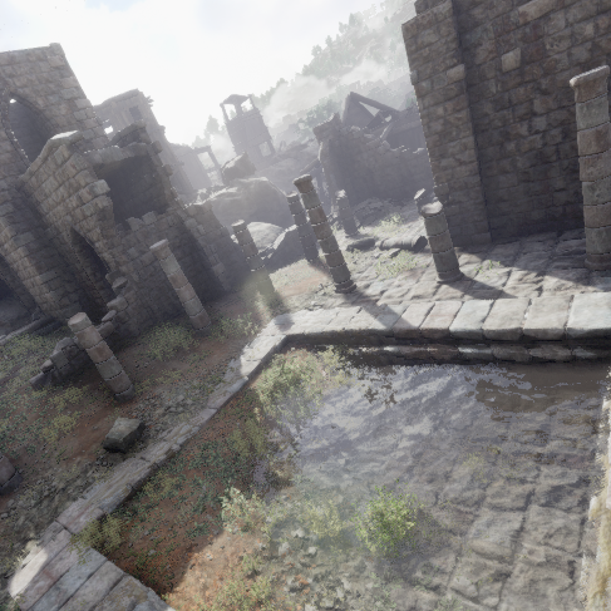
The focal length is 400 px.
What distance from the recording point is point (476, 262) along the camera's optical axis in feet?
40.4

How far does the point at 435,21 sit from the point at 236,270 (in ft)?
36.2

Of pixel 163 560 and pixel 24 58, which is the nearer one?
pixel 163 560

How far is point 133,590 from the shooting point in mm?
5273

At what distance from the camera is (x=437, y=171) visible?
42.9 ft

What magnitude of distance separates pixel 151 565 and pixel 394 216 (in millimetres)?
17180

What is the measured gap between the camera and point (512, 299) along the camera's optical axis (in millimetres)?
9024

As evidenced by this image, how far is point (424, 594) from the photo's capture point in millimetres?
4627

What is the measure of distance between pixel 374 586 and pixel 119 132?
16.6m

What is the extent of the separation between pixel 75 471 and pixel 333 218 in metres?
19.3

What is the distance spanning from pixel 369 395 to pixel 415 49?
373 inches

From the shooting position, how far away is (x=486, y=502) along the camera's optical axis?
549 cm

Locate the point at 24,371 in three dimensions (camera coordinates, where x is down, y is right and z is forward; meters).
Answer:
(2.30, -9.68, 12.99)

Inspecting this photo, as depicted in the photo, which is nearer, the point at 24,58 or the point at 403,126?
the point at 24,58

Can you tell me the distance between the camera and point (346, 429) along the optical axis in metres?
7.91

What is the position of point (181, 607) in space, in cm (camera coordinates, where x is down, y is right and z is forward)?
(432, -177, 525)

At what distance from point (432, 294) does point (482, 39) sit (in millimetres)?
6547

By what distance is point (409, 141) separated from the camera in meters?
28.9

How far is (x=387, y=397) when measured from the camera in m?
8.40

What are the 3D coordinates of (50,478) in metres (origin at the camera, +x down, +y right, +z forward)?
(4.08, -6.00, 8.71)

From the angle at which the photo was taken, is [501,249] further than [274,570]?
Yes

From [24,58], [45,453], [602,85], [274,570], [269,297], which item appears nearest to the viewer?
[274,570]

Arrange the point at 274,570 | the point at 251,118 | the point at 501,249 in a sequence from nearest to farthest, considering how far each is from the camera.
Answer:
the point at 274,570, the point at 501,249, the point at 251,118
